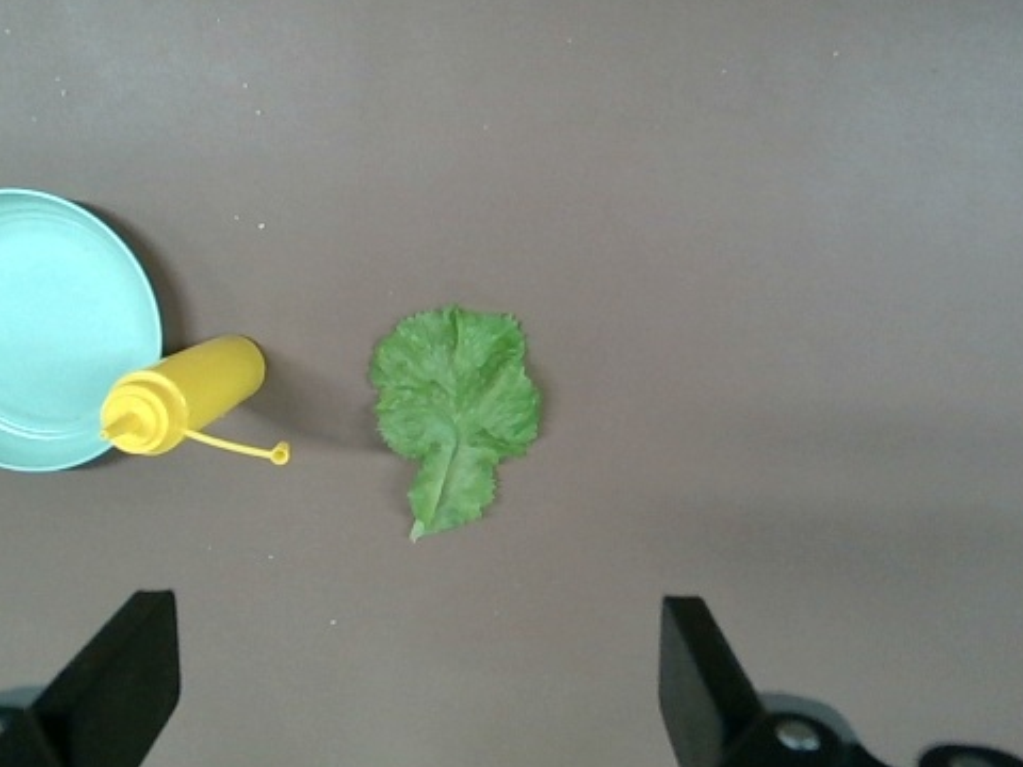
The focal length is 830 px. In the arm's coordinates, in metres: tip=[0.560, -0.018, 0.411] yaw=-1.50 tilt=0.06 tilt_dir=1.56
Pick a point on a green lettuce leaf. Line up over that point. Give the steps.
Green lettuce leaf: pixel (459, 401)
Spot straight below the gripper: (496, 336)
Offset right in the picture ≈ -0.026 m
Offset up in the picture ≈ -0.045 m
Picture right, in the arm's axes = (cos(yaw), sin(yaw)) = (cos(-1.50), sin(-1.50)) = (0.071, -0.997)
Picture up, in the arm's axes = (-sin(yaw), cos(yaw)) = (0.997, 0.071)
Move = offset right * picture right + offset up * picture up = -0.026 * (0.071, -0.997) + (-0.045) * (0.997, 0.071) = (-0.047, 0.023) m
New position = tip + move = (0.560, -0.018) + (-0.047, 0.023) = (0.513, 0.005) m
Distance to move = sqrt((-0.047)^2 + 0.023^2) = 0.052 m
Lined up before moving (within 0.02 m)? 0.052 >= 0.02, so no
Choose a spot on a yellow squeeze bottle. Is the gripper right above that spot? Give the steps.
Yellow squeeze bottle: pixel (160, 405)
Spot straight below the gripper: (496, 336)
Offset right in the picture ≈ -0.176 m
Offset up in the picture ≈ -0.019 m
Picture right, in the arm's axes = (cos(yaw), sin(yaw)) = (cos(-1.50), sin(-1.50)) = (0.071, -0.997)
Picture up, in the arm's axes = (-sin(yaw), cos(yaw)) = (0.997, 0.071)
Move = offset right * picture right + offset up * picture up = -0.176 * (0.071, -0.997) + (-0.019) * (0.997, 0.071) = (-0.031, 0.174) m
New position = tip + move = (0.560, -0.018) + (-0.031, 0.174) = (0.529, 0.156) m
Distance to move = sqrt((-0.031)^2 + 0.174^2) = 0.177 m
Lined up (within 0.02 m)? 0.177 >= 0.02, so no
